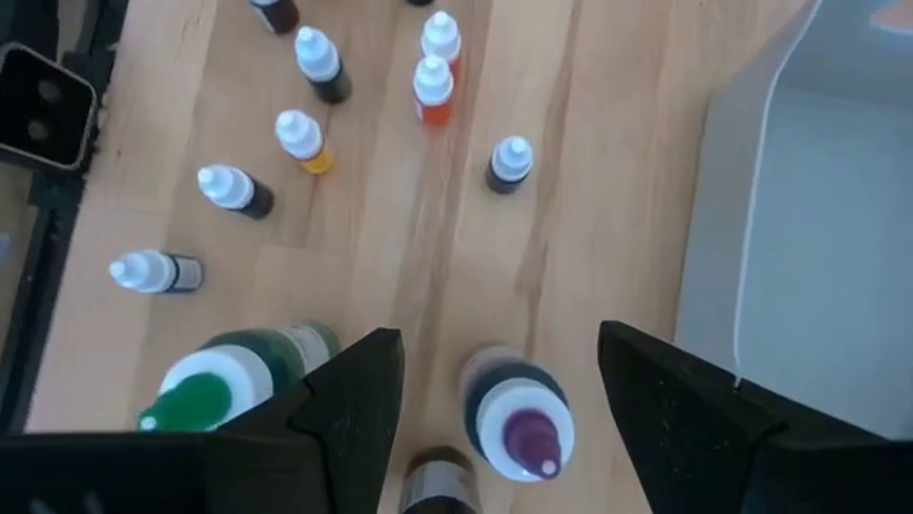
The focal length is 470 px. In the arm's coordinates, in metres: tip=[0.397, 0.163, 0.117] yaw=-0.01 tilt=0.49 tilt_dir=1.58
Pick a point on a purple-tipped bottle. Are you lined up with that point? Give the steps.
Purple-tipped bottle: at (517, 419)
Going straight down, the gripper lands at: (482, 328)
Error right in the picture ≈ 0.006 m
Error up in the picture ≈ -0.023 m
Picture right, in the arm's axes = (cos(yaw), sin(yaw)) = (cos(-0.01), sin(-0.01)) = (1.000, -0.010)
Picture up, in the arm's axes = (-sin(yaw), cos(yaw)) = (0.010, 1.000)
Move = error right × picture right + error up × picture up = 0.006 × (1.000, -0.010) + (-0.023) × (0.010, 1.000) = (0.006, -0.023) m
Goal = tip + move = (0.397, 0.163) + (0.006, -0.023) = (0.403, 0.140) m
Distance to move = √(0.006² + (-0.023)²) = 0.024 m
Lined up (within 0.02 m)? 0.024 ≥ 0.02, so no
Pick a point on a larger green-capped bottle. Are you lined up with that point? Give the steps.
Larger green-capped bottle: at (228, 379)
Going straight down, the gripper lands at: (482, 328)
Error right in the picture ≈ -0.075 m
Error up in the picture ≈ -0.013 m
Picture right, in the arm's axes = (cos(yaw), sin(yaw)) = (cos(-0.01), sin(-0.01)) = (1.000, -0.010)
Picture up, in the arm's axes = (-sin(yaw), cos(yaw)) = (0.010, 1.000)
Move = error right × picture right + error up × picture up = -0.075 × (1.000, -0.010) + (-0.013) × (0.010, 1.000) = (-0.075, -0.012) m
Goal = tip + move = (0.397, 0.163) + (-0.075, -0.012) = (0.322, 0.151) m
Distance to move = √((-0.075)² + (-0.012)²) = 0.076 m
Lined up (within 0.02 m)? 0.076 ≥ 0.02, so no
